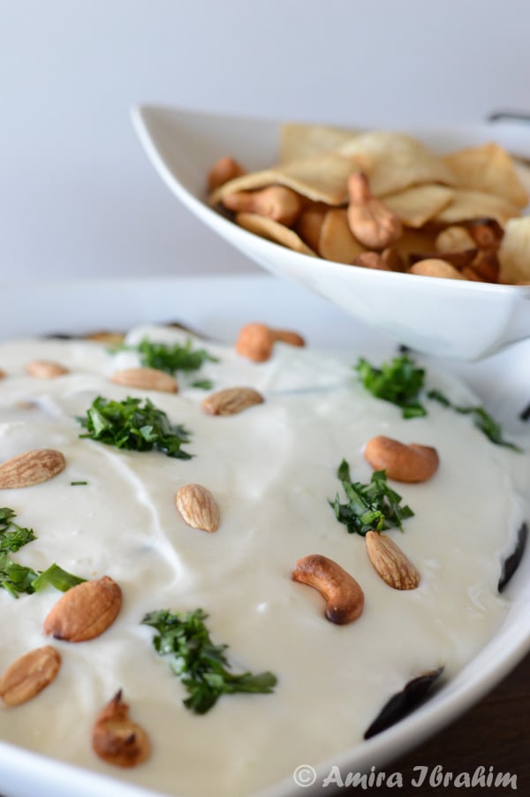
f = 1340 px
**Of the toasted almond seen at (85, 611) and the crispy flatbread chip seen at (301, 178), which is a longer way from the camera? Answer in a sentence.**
In terms of distance to the camera, between the toasted almond seen at (85, 611) and the crispy flatbread chip seen at (301, 178) the larger belongs to the crispy flatbread chip.

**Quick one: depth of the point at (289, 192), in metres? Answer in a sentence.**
The distance from the camera to the point at (289, 192) is 0.455 metres.

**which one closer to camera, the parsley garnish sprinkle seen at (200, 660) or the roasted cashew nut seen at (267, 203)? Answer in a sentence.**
Between the roasted cashew nut seen at (267, 203) and the parsley garnish sprinkle seen at (200, 660), the nearer to the camera turns out to be the parsley garnish sprinkle.

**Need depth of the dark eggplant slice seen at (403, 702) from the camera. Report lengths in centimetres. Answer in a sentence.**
Along the camera's viewing axis, the dark eggplant slice seen at (403, 702) is 33.5 centimetres out.

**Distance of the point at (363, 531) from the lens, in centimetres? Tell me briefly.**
The point at (363, 531) is at a depth of 37.9 centimetres.

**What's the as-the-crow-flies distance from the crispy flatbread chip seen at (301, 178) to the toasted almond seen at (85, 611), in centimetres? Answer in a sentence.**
distance from the crispy flatbread chip seen at (301, 178) to the toasted almond seen at (85, 611) is roughly 18.8 centimetres

